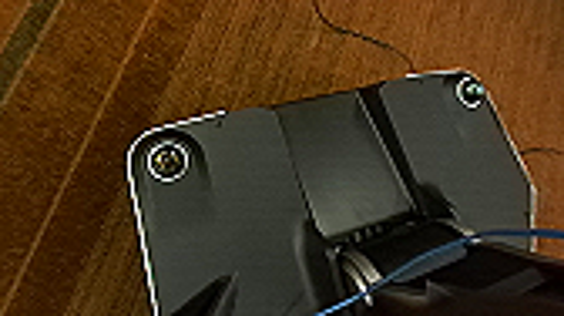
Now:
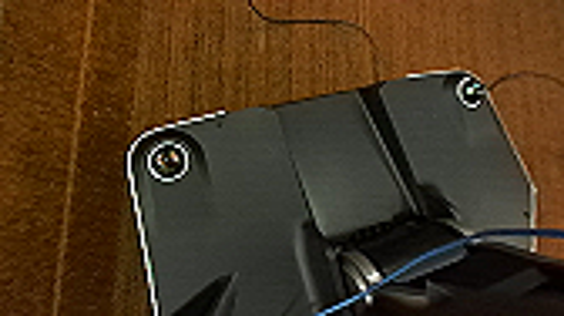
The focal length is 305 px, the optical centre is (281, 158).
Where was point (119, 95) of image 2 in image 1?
[171, 46]
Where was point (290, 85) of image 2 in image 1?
[327, 87]
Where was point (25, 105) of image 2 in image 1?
[89, 29]
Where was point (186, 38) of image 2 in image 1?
[247, 17]
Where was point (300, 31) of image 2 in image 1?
[352, 42]
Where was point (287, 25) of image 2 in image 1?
[341, 33]
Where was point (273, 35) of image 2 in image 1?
[326, 38]
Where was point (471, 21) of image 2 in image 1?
[519, 85]
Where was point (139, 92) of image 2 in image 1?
[190, 49]
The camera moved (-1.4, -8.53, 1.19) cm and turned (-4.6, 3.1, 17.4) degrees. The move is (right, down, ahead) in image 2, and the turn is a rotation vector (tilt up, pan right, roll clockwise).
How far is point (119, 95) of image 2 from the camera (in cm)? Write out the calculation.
Match in image 1: (171, 46)
Lens distortion: small
Without the rotation = (171, 46) rotated by (4.6, -3.1, -17.4) degrees = (115, 58)
Disparity in y = 58 − 95 = -37 px
Pixels from centre = 58 − 158 = -100 px
Depth = (focal length × move down − pixels from centre × move ahead) / disparity = (305 × (-8.53) − (-100) × 1.19) / (-37) = (-2601.65 − (-119)) / (-37) = -2482.65 / (-37) = 67.1 cm
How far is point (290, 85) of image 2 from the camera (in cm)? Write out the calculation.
Match in image 1: (327, 87)
Lens distortion: small
Without the rotation = (327, 87) rotated by (4.6, -3.1, -17.4) degrees = (284, 53)
Disparity in y = 53 − 85 = -32 px
Pixels from centre = 53 − 158 = -105 px
Depth = (focal length × move down − pixels from centre × move ahead) / disparity = (305 × (-8.53) − (-105) × 1.19) / (-32) = (-2601.65 − (-124.95)) / (-32) = -2476.7 / (-32) = 77.4 cm
